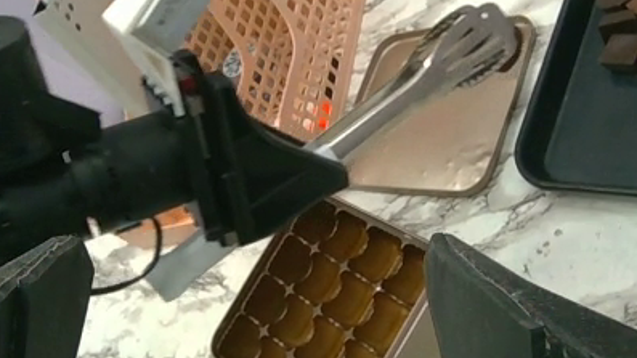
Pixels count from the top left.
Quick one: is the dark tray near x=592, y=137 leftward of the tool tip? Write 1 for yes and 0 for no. 0
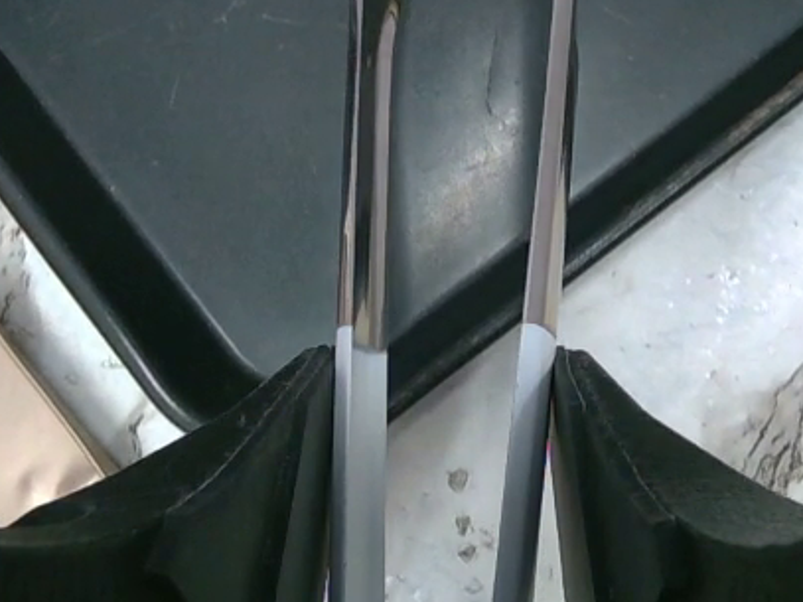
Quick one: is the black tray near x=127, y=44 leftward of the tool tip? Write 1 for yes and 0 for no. 1
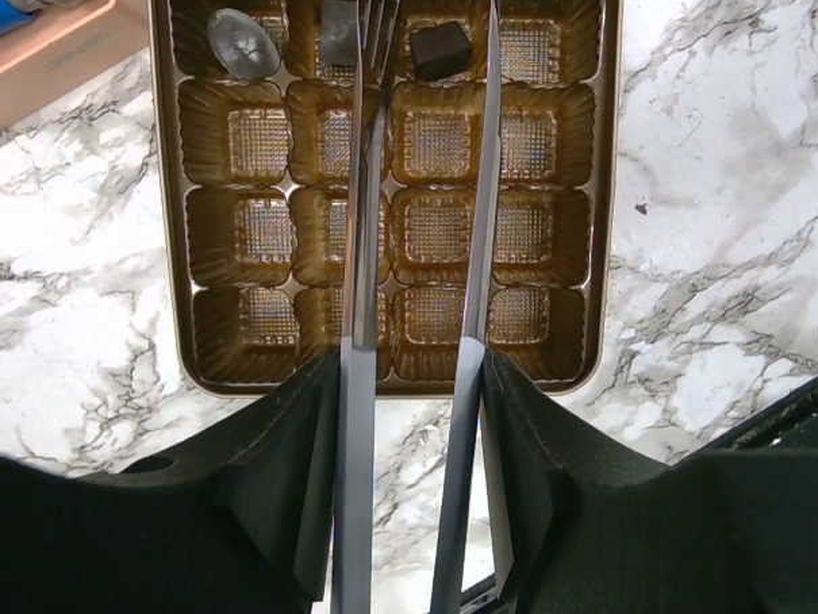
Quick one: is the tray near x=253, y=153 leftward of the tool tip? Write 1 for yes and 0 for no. 1
